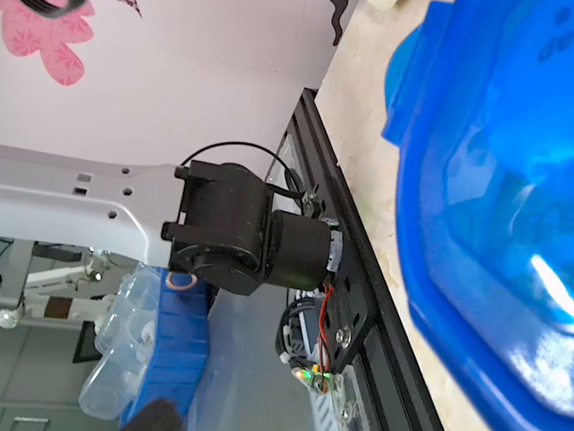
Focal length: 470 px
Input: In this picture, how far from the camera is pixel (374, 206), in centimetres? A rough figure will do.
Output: Somewhere near 42 cm.
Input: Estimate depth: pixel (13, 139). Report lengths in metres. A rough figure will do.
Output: Its depth is about 0.72 m.
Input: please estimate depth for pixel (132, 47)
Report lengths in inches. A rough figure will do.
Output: 26 in, roughly.
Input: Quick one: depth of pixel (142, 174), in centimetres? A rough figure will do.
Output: I'd estimate 39 cm.
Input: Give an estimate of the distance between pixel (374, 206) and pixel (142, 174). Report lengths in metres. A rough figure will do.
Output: It comes to 0.19 m.
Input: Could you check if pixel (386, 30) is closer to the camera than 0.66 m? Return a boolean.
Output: true
